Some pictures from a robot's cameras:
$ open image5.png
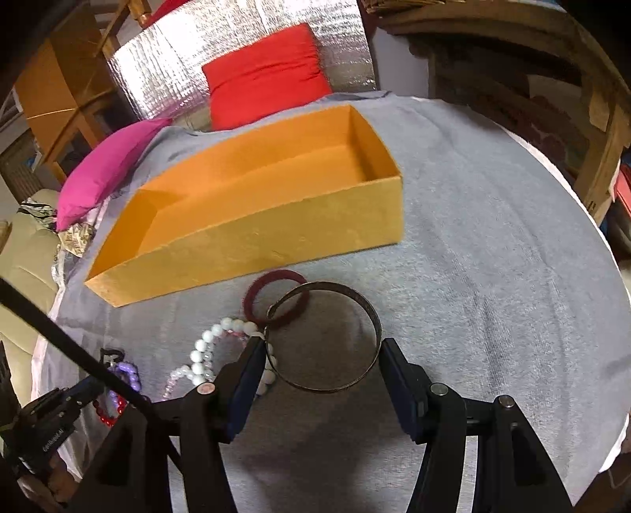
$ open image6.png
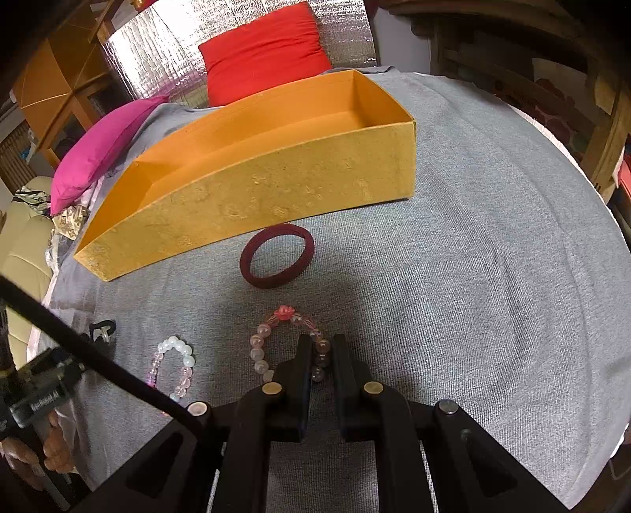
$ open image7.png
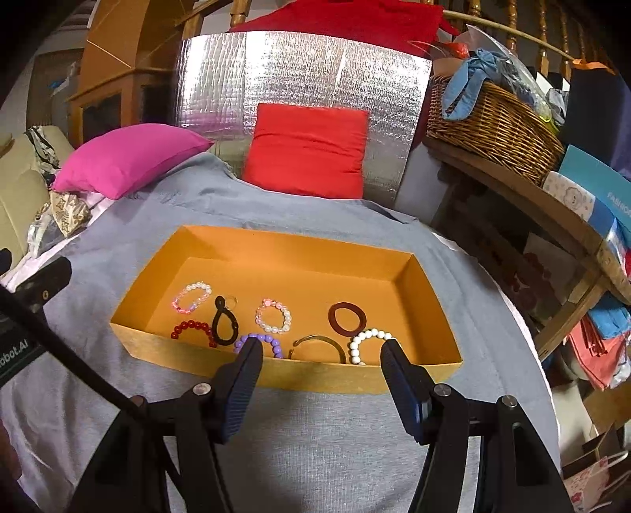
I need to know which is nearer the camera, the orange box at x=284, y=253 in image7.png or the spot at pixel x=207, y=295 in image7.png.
The spot at pixel x=207, y=295 in image7.png.
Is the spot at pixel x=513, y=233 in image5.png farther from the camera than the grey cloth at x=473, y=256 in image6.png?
Yes.
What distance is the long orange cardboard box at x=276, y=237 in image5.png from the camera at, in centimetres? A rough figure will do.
About 17 centimetres.
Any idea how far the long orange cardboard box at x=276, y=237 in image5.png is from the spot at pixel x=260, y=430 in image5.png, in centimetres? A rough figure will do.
About 13 centimetres.
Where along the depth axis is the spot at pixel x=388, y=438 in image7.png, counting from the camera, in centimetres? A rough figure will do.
About 20 centimetres.
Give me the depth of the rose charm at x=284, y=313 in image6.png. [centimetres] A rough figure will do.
About 14 centimetres.
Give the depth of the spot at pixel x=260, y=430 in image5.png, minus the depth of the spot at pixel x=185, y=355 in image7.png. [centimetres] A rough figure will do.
-6 centimetres.
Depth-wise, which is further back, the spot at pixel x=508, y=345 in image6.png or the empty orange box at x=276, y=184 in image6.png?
The empty orange box at x=276, y=184 in image6.png.
